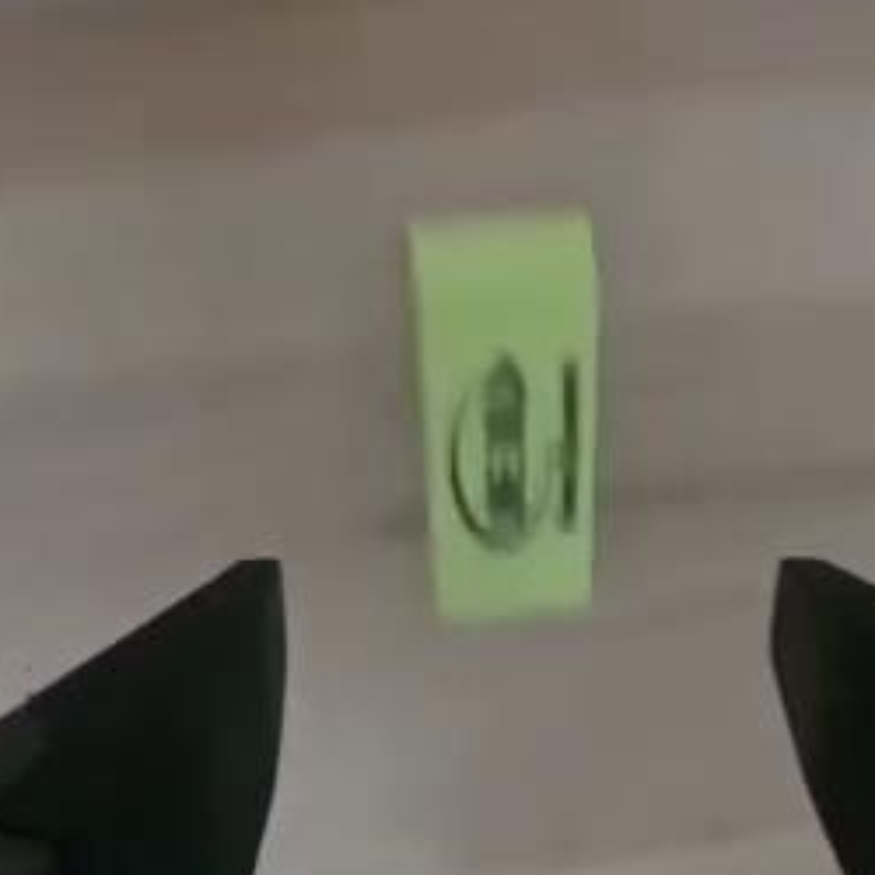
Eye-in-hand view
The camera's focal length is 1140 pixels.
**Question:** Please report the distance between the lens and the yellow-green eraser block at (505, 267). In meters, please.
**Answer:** The depth is 0.125 m.

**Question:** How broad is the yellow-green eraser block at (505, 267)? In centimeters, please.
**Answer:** It measures about 2.0 cm.

